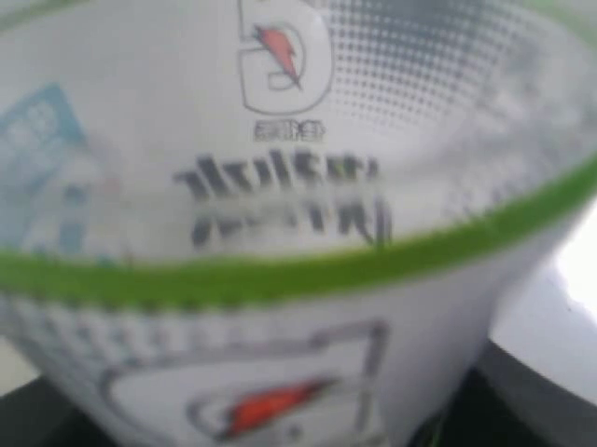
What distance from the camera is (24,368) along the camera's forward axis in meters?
0.176

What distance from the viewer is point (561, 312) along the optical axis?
0.647 ft

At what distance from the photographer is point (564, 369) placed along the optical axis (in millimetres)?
177

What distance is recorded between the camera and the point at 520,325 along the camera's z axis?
192mm

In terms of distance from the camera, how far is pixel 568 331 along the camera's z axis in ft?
0.624

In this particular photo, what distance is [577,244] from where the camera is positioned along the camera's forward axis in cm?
22.7

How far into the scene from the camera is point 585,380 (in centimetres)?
17.3
